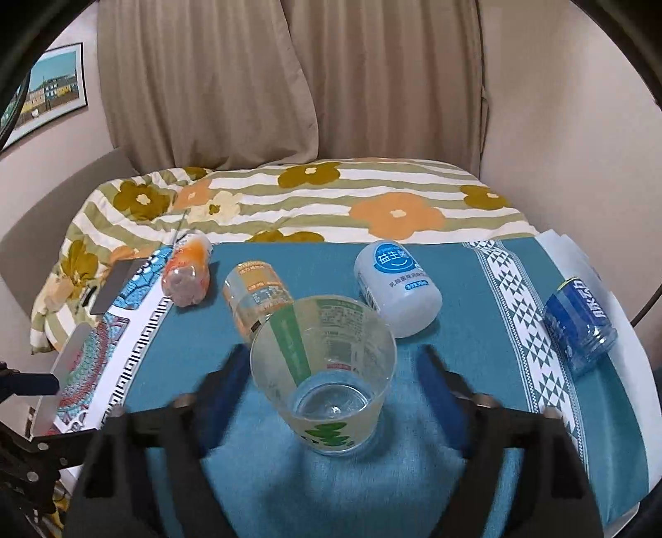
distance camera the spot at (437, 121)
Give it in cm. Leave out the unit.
109.8
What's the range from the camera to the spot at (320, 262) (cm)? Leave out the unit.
31.8
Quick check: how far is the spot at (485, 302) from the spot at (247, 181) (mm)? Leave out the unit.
1054
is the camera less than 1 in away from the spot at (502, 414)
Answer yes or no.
no
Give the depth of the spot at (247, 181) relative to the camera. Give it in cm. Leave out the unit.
101.9
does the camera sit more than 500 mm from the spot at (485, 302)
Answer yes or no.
no
